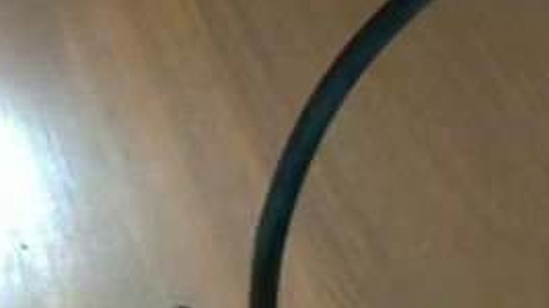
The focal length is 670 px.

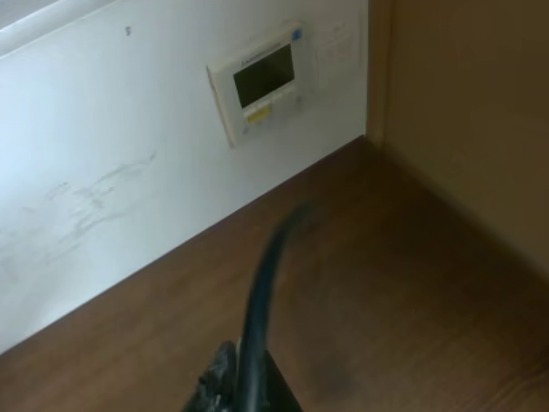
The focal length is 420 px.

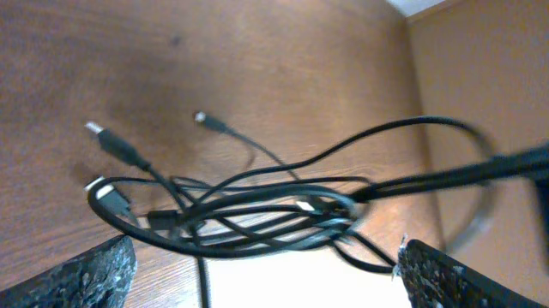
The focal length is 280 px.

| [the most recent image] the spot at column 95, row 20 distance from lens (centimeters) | 21 |
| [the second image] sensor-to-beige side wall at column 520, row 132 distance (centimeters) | 47 |
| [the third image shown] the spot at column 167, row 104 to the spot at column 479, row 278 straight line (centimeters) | 24 |
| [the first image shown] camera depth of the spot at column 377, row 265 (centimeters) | 42 |
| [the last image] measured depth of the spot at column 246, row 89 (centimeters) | 32 |
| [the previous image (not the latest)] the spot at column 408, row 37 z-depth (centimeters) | 54 |
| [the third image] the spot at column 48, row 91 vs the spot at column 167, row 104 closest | spot at column 48, row 91 |
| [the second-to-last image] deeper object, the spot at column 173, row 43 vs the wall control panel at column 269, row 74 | wall control panel at column 269, row 74 |
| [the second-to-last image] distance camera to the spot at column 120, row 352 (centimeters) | 55 |
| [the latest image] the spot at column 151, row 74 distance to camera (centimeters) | 24 |
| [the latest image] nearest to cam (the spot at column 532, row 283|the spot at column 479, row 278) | spot at column 479, row 278 |
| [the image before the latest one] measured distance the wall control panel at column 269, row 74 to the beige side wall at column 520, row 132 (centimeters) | 29 |
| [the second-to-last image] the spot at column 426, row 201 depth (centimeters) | 64 |
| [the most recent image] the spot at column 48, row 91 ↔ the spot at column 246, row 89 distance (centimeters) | 18 |
